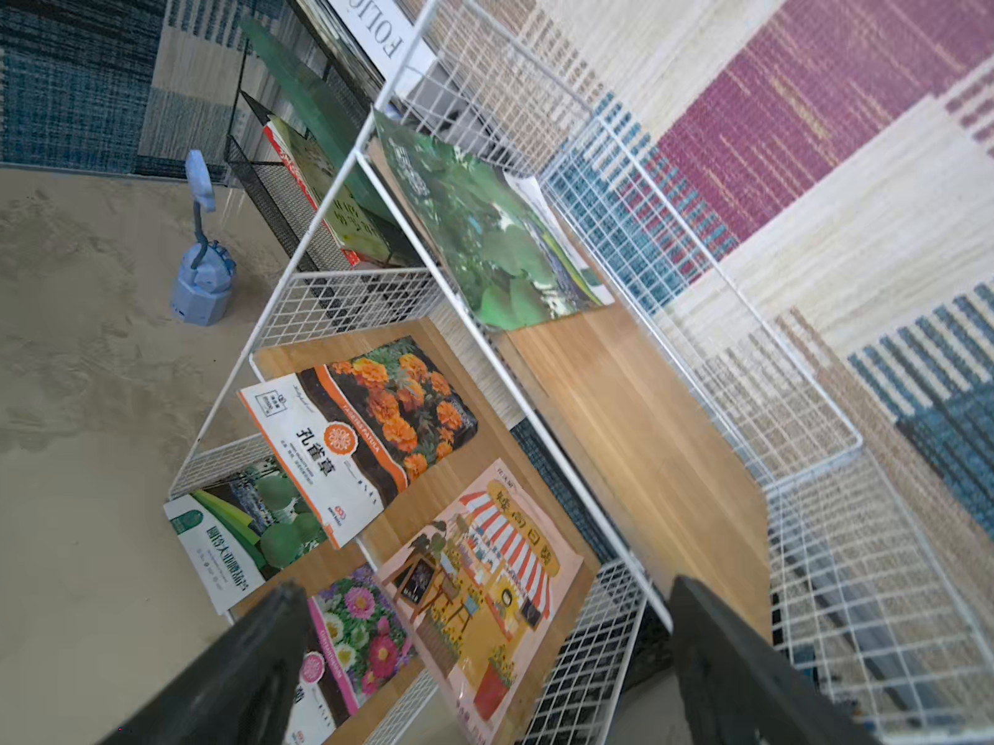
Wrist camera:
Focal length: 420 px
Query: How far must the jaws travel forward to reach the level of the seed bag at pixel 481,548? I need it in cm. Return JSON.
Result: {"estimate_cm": 16.7}
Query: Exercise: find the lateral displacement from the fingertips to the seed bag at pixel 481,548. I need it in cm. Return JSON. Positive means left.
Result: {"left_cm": 0.8}
